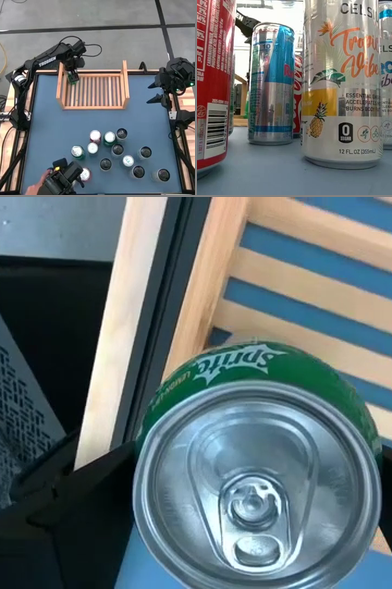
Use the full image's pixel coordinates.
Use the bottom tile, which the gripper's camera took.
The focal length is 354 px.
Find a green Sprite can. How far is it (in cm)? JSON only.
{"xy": [257, 468], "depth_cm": 7.8}
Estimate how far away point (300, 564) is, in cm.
8.2
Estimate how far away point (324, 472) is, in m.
0.078
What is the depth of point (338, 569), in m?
0.081
